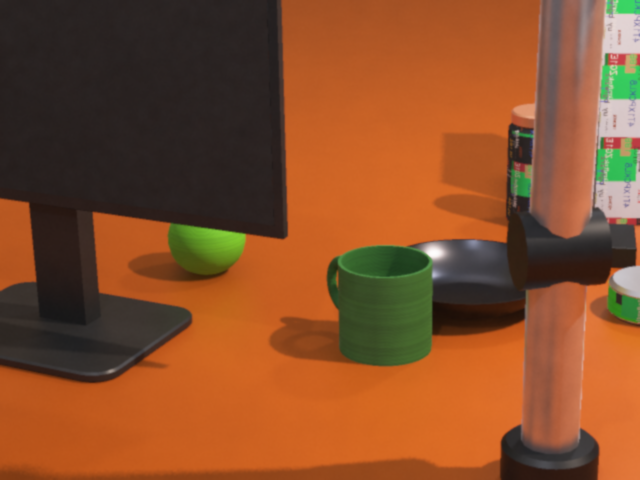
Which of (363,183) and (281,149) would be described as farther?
(363,183)

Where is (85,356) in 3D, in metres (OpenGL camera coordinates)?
(-0.214, -0.107, -1.239)

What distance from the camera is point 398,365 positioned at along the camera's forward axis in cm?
123.1

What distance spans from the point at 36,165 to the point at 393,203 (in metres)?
0.550

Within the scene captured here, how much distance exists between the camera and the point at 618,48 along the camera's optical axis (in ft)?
4.972

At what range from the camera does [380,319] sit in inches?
47.85

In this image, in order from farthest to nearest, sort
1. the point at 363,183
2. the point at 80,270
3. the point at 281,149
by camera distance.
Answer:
the point at 363,183 > the point at 80,270 > the point at 281,149

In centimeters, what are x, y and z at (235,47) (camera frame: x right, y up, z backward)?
(-7.0, 16.0, -112.7)

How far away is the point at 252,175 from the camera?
45.63 inches

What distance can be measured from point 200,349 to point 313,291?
17.7 centimetres

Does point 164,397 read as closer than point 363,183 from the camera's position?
Yes

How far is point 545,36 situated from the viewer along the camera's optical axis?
899 mm

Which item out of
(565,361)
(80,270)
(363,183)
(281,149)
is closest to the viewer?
(565,361)

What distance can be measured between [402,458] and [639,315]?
347 millimetres

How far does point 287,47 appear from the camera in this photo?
8.516ft

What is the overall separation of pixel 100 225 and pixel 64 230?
1.113 feet

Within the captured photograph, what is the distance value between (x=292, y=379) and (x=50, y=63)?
35.7cm

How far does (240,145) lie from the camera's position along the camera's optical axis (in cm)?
115.5

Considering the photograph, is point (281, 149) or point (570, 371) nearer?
point (570, 371)

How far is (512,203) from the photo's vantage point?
1.575 m

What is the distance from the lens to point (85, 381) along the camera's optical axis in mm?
1209

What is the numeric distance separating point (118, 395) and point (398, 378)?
9.74 inches

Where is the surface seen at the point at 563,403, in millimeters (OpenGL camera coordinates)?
(177, -119, -986)
